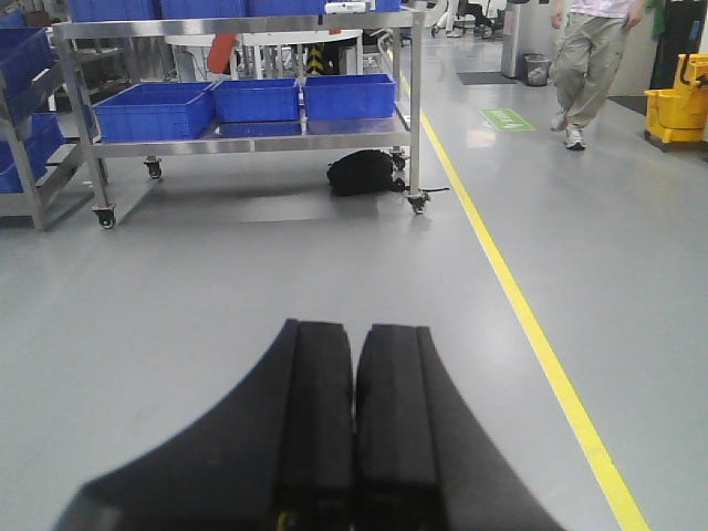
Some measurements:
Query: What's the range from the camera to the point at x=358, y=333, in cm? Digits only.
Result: 166.1
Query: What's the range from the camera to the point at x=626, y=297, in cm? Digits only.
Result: 180.1
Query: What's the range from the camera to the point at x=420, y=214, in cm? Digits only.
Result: 246.7
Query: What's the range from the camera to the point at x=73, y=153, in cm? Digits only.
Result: 270.3
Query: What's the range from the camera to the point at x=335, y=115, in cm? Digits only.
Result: 262.1
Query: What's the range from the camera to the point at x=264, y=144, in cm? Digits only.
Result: 231.8
